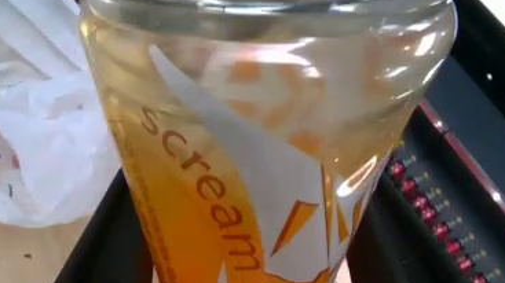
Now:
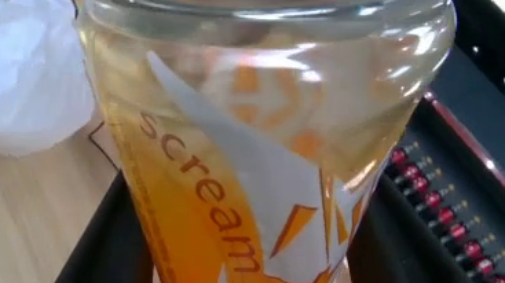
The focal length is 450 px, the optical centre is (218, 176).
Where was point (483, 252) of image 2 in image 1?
out of view
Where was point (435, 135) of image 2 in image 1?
[444, 166]
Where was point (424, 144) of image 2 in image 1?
[433, 175]
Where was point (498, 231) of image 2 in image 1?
[504, 266]
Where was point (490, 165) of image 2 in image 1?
[497, 197]
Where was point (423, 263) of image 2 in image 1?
on the gripper
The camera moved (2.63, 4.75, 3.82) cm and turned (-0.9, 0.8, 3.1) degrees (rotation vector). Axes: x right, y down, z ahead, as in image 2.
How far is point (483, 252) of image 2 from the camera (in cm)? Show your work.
In image 1: out of view, so can't triangulate
Depth by eye ≈ 181.4 cm
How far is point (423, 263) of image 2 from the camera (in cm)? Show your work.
In image 1: it moves with the camera, so can't triangulate
Depth by eye ≈ 8.6 cm
